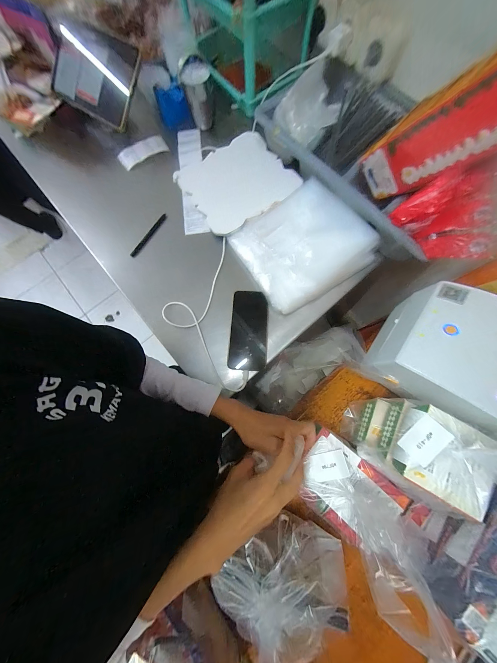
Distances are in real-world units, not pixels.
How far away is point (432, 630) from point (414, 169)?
0.639 m

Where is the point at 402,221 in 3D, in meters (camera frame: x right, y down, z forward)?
(0.293, -0.208, 0.414)

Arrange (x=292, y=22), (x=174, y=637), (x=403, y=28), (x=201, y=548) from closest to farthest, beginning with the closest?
(x=201, y=548) < (x=174, y=637) < (x=403, y=28) < (x=292, y=22)

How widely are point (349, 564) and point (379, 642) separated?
0.095m

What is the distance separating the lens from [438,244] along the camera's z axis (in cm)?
39.1

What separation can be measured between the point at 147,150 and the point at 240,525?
87.7cm

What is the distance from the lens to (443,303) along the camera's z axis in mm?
343

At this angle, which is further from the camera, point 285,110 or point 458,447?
point 285,110

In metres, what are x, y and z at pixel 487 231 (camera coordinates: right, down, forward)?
(0.384, -0.160, 0.350)

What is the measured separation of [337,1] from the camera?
0.495m

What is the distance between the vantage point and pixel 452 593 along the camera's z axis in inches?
10.26

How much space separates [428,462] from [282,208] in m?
0.524

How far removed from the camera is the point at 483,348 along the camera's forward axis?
31.3 centimetres

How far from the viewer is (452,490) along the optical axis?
29.1 cm

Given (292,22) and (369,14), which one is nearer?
(369,14)

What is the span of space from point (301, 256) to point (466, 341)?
30.3 centimetres

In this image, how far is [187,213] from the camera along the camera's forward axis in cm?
57.3

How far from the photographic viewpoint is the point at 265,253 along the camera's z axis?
47.8 centimetres

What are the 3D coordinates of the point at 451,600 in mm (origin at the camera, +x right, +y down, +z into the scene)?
(239, 317, 258)

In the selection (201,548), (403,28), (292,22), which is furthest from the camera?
(292,22)

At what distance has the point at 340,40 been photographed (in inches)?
19.91

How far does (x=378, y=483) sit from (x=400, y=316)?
0.293 metres

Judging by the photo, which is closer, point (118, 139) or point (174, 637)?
point (174, 637)
